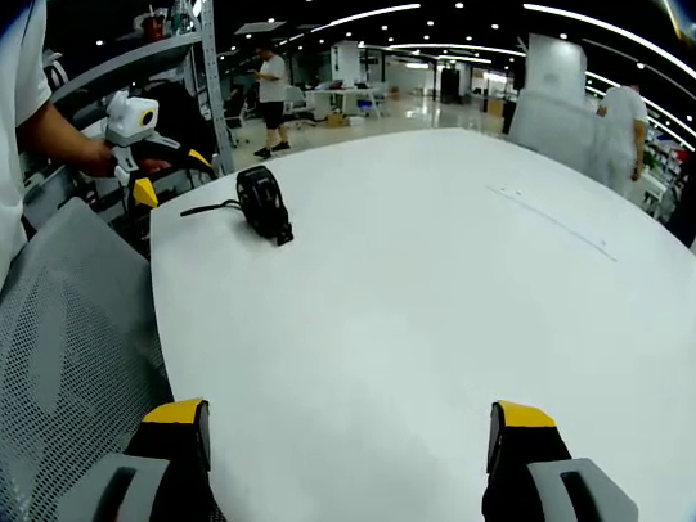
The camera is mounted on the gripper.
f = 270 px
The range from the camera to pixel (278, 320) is 9.0 inches.
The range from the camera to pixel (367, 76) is 193.4 inches.
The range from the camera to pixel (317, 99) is 161.8 inches.
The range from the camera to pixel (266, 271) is 11.1 inches.
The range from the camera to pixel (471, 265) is 10.7 inches.
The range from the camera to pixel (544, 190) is 16.5 inches.
